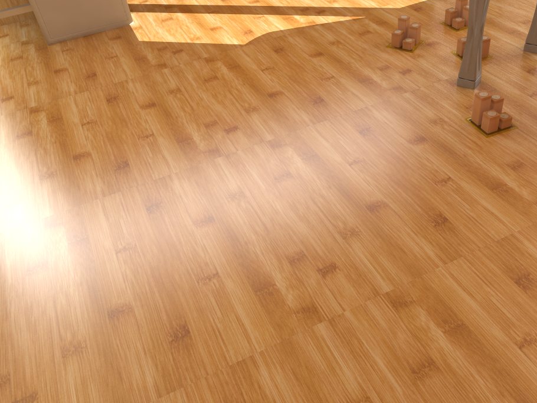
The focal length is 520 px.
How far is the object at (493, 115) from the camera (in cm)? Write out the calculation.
Opposite edges: (467, 118), (512, 118)
Physical span ≈ 16.7 cm
Apparent span = 512 − 467 = 45 px
Depth = focal length × physical span / apparent span = 520 × 16.7 / 45 = 193.0 cm
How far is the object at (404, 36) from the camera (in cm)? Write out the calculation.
Opposite edges: (405, 15), (405, 50)
Physical span ≈ 17.0 cm
Apparent span = 50 − 15 = 35 px
Depth = focal length × physical span / apparent span = 520 × 17.0 / 35 = 252.6 cm
